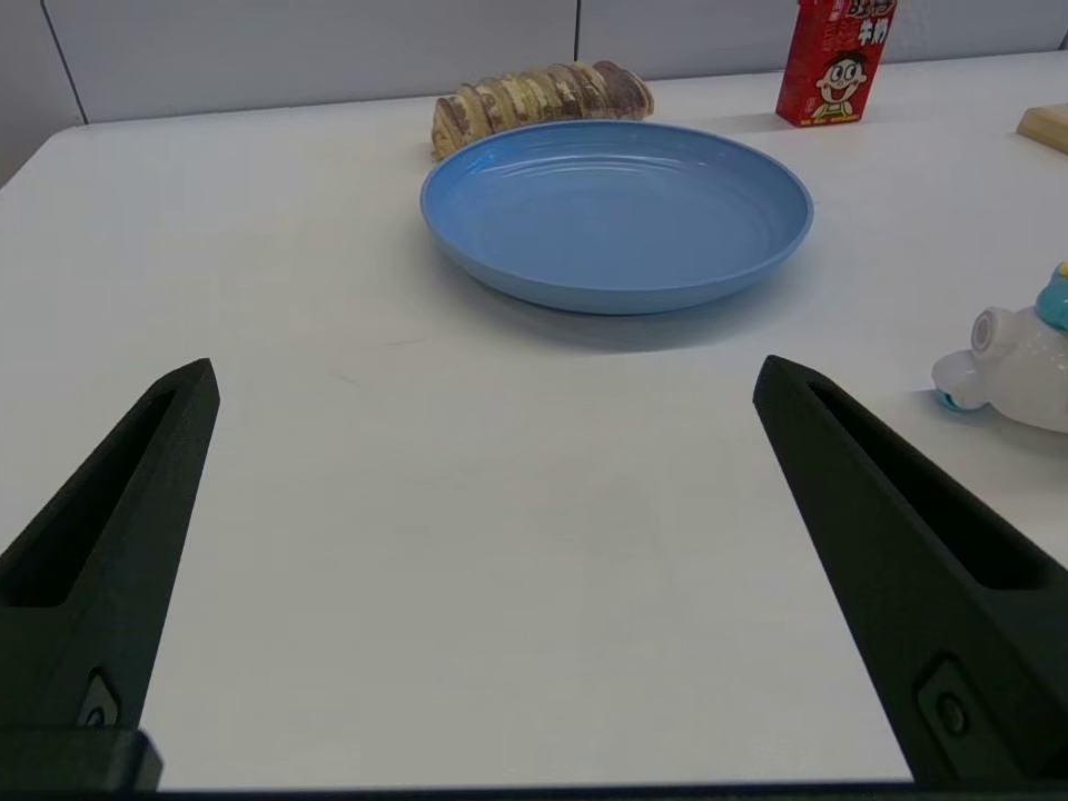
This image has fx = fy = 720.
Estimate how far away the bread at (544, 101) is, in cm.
49.7
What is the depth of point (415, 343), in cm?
32.8
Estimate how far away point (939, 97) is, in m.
0.523
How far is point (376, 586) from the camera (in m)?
0.230
